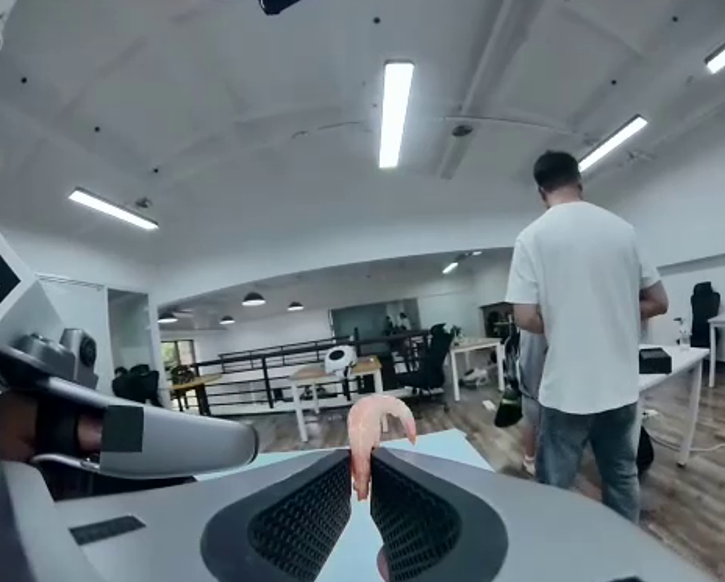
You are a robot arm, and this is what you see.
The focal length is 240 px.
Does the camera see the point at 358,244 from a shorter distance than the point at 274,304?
Yes
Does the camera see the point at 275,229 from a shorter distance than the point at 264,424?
No
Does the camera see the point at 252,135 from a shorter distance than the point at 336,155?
Yes
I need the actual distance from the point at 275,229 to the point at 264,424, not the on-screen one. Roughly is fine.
About 2.6 m
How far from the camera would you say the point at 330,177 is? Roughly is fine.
About 3.2 m
